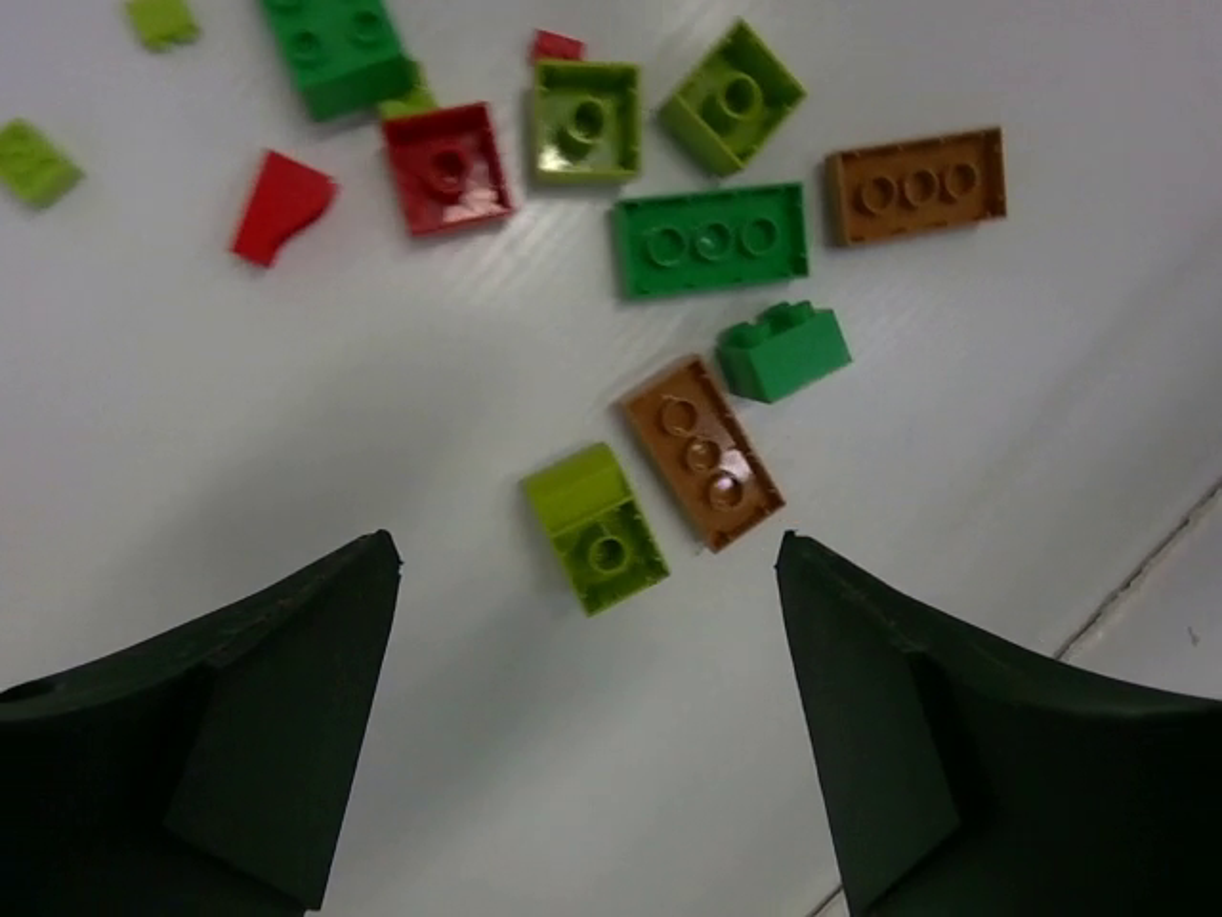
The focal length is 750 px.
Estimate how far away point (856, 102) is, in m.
0.257
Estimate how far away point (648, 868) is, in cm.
29.3
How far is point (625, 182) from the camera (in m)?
0.243
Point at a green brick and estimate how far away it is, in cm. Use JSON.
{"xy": [732, 104], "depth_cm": 23.7}
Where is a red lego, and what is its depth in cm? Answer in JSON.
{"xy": [443, 153], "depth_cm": 21.5}
